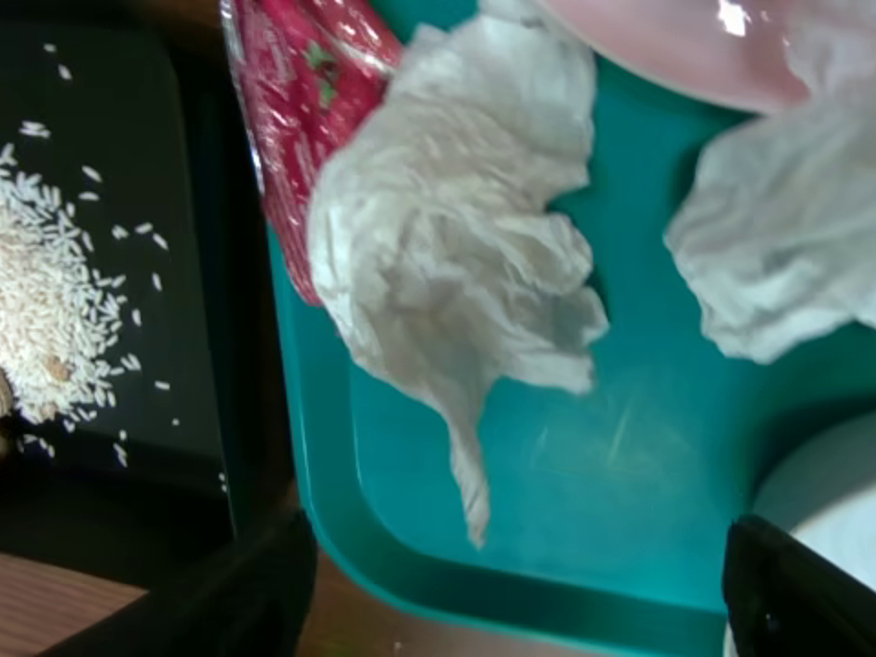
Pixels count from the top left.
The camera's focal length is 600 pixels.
Should a rope on the teal tray near <626, 466> be pulled leftwards to centre it in the frame? yes
For the pink plate near <696, 44> to come late in a sideways sweep across the picture, which side should the sweep start on, left or right? left
